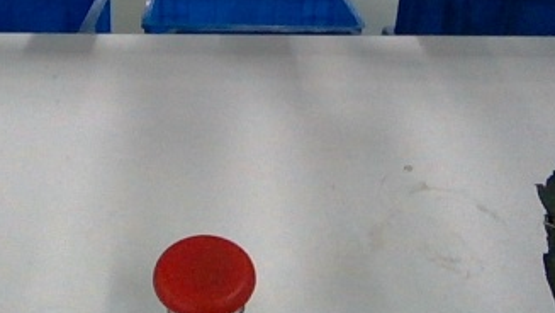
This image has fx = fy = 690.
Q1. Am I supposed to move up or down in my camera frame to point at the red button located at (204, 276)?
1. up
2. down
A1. 2.

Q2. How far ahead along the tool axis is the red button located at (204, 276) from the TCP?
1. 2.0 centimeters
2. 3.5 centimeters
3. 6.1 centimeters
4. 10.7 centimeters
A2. 4.

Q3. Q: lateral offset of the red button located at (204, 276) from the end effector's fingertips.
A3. Left by 0.5 centimeters

